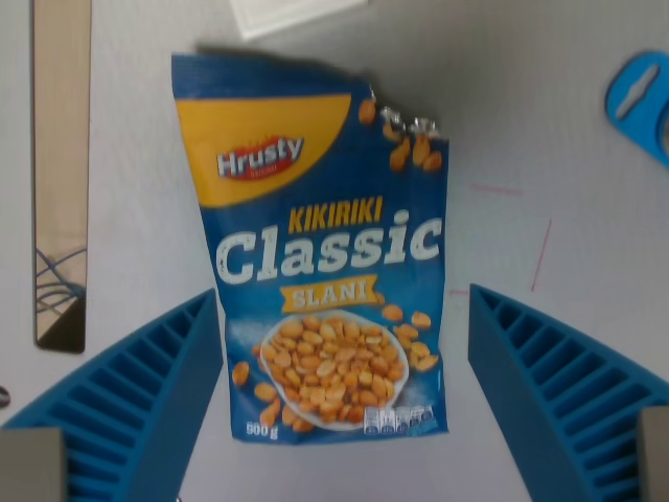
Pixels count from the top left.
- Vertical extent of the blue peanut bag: 1.8 inches
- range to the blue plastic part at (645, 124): 13.9 inches
